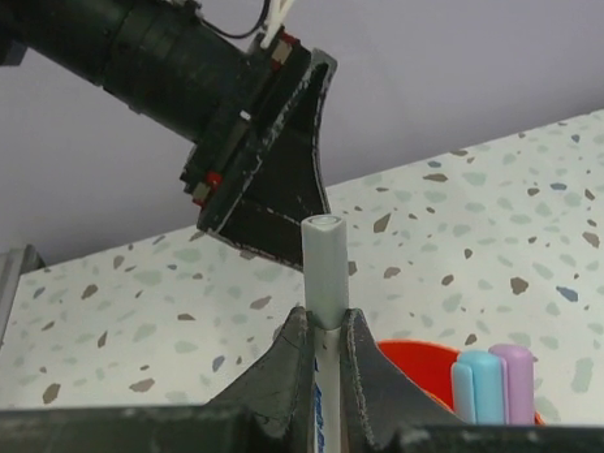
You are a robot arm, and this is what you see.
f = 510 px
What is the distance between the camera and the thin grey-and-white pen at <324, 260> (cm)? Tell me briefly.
It's 13.9 cm away.
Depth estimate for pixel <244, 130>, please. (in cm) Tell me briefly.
It's 25.8 cm away.
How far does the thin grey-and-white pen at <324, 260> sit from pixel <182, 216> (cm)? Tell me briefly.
Approximately 48.5 cm.
